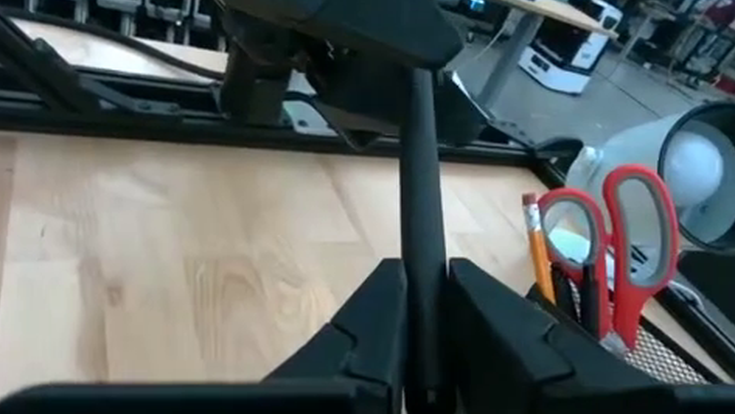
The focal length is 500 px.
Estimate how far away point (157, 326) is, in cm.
27.6
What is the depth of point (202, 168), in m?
0.39
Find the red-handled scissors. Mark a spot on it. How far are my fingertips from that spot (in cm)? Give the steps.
Where the fingertips would meet: pixel (423, 280), depth ~ 10.9 cm
Red-handled scissors: pixel (636, 287), depth ~ 27.2 cm
Forward = object depth - fingertip depth = 27.2 - 10.9 = 16.3 cm
Right of the fingertips ~ 13.3 cm
Down from the fingertips ~ 3.2 cm
Straight-line distance = sqrt(forward**2 + right**2 + down**2) = sqrt(16.3**2 + 13.3**2 + 3.2**2) = 21.3 cm
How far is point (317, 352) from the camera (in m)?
0.07
